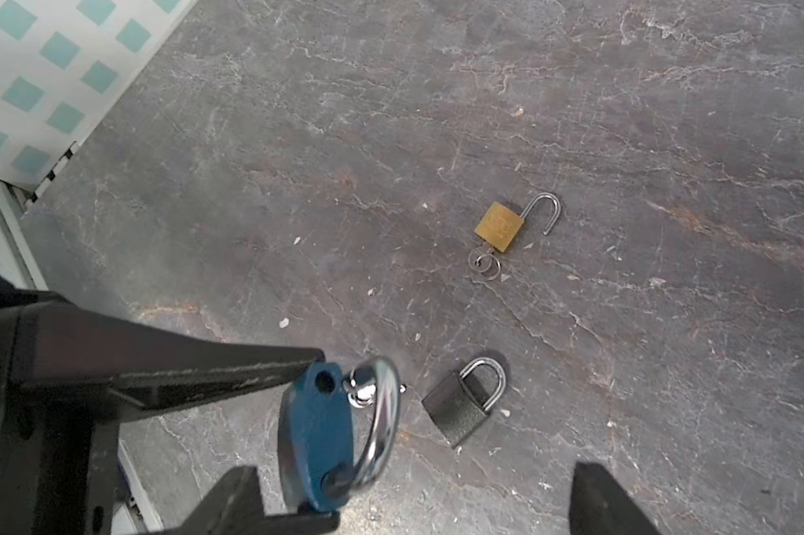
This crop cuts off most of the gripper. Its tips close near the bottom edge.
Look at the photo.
**tcp to the brass padlock seen at (499, 225) along the approach axis, how far
a: 90.3 cm
b: 23.7 cm
c: 37.0 cm
d: 57.8 cm**
b

**Would the gripper have to move left or right to meet the dark padlock seen at (457, 408)?
a: right
b: left**
a

**How far should the end effector advance along its axis to be level with the dark padlock seen at (457, 408)?
a: 16.4 cm
b: 7.8 cm
c: 11.3 cm
d: 23.9 cm**
a

**Is the target, the brass padlock seen at (499, 225), left or right of where the fingers are?
a: left
b: right**
b

